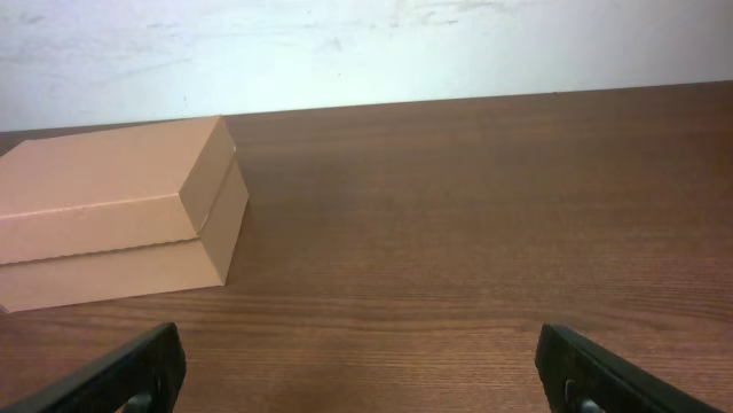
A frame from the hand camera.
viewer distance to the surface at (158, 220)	27 cm
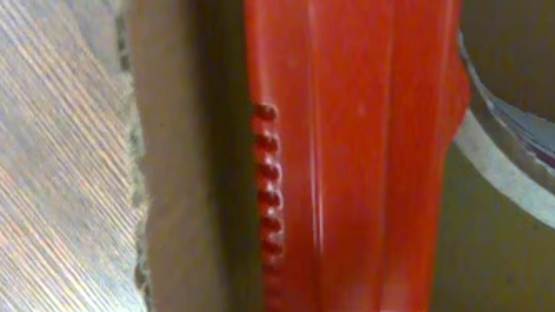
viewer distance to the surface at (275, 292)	8 cm
